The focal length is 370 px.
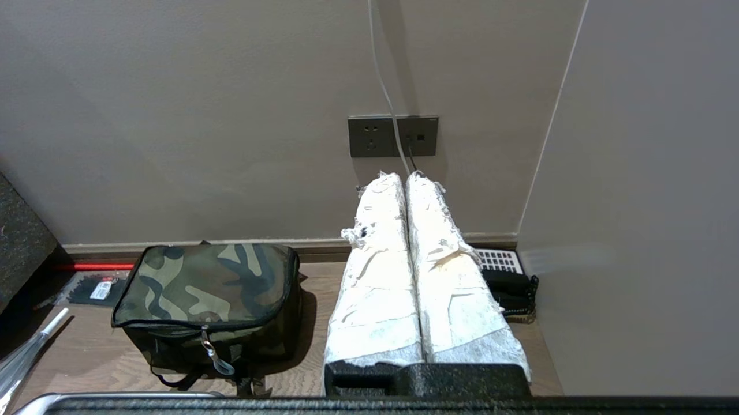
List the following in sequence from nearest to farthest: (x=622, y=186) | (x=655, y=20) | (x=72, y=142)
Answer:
(x=655, y=20), (x=622, y=186), (x=72, y=142)

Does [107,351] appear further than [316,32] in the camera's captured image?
Yes

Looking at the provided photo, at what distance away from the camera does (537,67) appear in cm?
66.4

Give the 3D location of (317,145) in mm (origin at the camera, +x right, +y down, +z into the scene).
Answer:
(-112, -130, 764)

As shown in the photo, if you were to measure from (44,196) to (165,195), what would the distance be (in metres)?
0.281

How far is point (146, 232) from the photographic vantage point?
0.931 meters

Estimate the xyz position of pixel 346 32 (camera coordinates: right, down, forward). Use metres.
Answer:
(-0.042, -0.295, 0.621)

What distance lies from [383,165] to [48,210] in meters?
0.806

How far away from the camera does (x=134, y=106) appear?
704 millimetres

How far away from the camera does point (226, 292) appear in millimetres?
710

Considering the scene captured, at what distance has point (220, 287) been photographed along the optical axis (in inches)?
28.27

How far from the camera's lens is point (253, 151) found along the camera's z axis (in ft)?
2.533

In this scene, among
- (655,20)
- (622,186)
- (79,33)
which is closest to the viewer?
(655,20)

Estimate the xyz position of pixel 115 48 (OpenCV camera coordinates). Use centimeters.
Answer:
(-44.0, -27.7, 63.3)

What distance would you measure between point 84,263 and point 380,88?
0.909 meters

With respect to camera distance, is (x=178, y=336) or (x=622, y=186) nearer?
(x=622, y=186)

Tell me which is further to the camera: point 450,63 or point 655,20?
point 450,63

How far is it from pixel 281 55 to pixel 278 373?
24.28 inches

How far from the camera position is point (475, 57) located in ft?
2.139

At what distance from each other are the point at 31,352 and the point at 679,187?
3.881 ft

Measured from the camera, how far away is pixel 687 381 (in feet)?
1.371

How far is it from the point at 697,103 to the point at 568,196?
297mm

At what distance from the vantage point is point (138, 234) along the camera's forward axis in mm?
934
